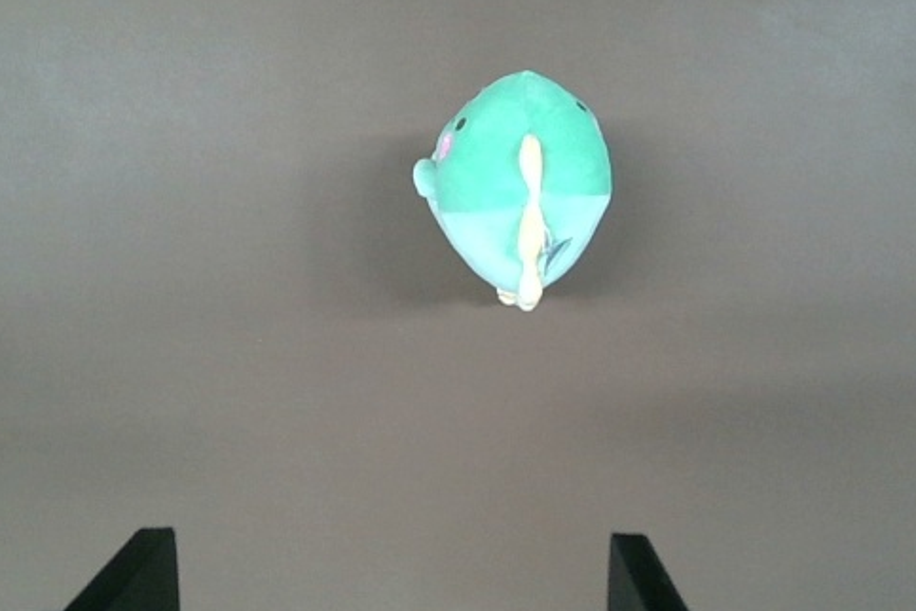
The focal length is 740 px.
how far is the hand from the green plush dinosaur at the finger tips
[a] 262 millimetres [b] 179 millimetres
[a]

